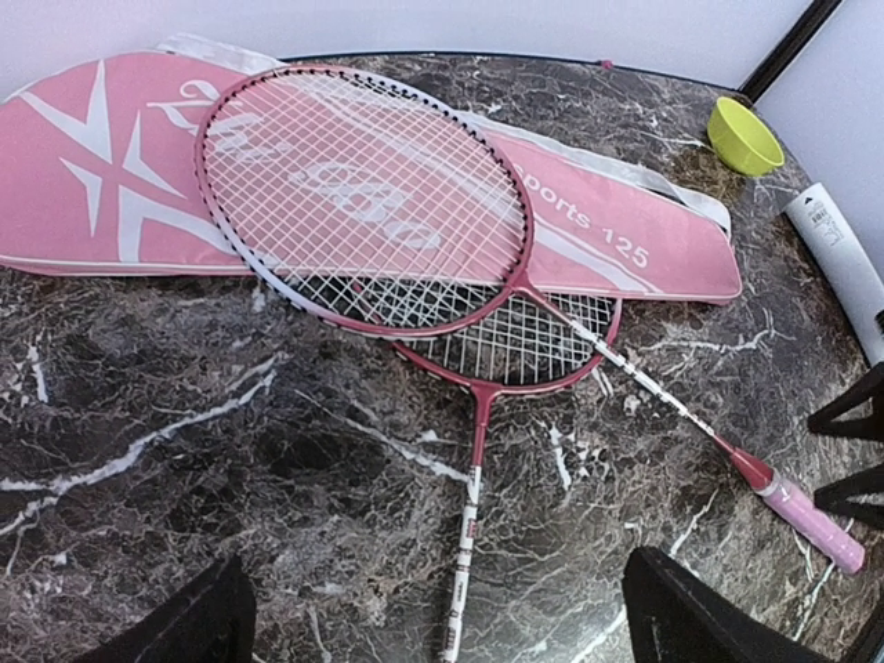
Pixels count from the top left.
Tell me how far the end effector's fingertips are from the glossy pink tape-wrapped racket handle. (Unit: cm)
33.2 centimetres
